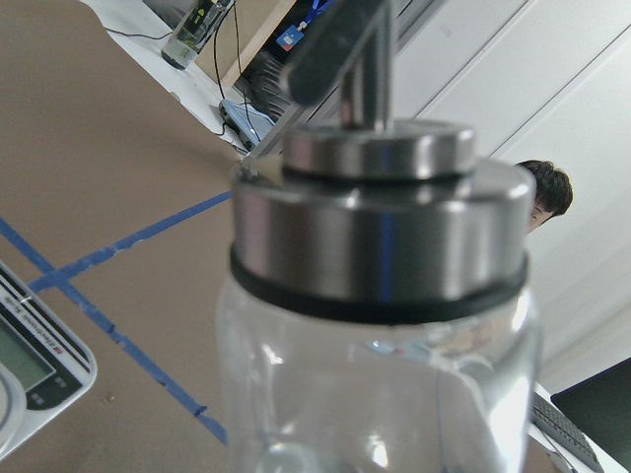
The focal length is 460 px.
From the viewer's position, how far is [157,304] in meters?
0.34

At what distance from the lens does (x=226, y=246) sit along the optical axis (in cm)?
47.4

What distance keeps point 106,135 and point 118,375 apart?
0.918ft

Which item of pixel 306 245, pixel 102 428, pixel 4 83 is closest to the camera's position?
pixel 102 428

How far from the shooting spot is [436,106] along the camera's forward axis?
236.7cm

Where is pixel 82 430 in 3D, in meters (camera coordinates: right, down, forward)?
(-0.123, 0.102, 0.238)

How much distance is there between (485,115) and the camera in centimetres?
233.9

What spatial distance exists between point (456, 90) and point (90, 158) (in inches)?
87.78

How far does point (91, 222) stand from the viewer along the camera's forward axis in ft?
1.18

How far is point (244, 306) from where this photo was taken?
1.058 ft

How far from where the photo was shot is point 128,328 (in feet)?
1.01

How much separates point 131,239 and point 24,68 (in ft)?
0.74

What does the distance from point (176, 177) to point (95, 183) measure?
116mm

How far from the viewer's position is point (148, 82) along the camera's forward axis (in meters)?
0.64

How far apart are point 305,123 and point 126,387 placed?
1.376ft

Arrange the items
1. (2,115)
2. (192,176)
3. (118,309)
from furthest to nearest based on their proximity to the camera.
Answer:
(192,176), (2,115), (118,309)

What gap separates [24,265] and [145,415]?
0.12 metres

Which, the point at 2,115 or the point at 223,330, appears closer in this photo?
the point at 223,330

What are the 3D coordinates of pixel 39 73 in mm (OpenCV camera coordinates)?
(-280, -164, 459)

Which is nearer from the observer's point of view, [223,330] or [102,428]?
[102,428]

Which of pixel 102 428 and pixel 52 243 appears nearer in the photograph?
pixel 102 428

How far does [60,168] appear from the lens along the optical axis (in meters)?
0.38

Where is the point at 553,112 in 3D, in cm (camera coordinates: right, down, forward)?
(117.9, -60.9, 226.6)
